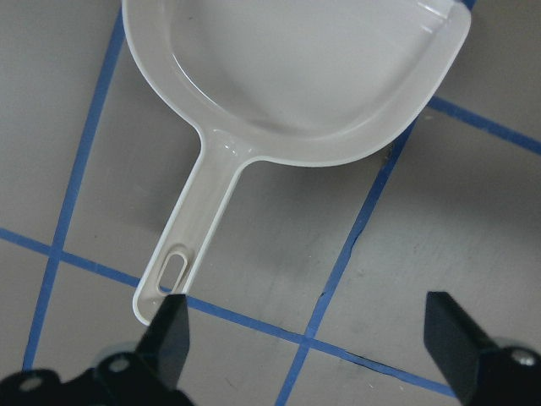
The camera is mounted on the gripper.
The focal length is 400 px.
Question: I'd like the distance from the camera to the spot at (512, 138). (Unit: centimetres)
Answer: 32.2 cm

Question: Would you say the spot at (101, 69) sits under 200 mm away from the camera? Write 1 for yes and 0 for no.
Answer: 0

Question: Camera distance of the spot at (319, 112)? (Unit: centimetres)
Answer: 31.4 cm

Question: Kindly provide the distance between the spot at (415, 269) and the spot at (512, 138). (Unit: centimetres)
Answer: 13.5 cm

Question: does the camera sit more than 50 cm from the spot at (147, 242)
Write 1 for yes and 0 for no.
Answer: 0

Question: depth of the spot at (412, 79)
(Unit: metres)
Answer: 0.308 m

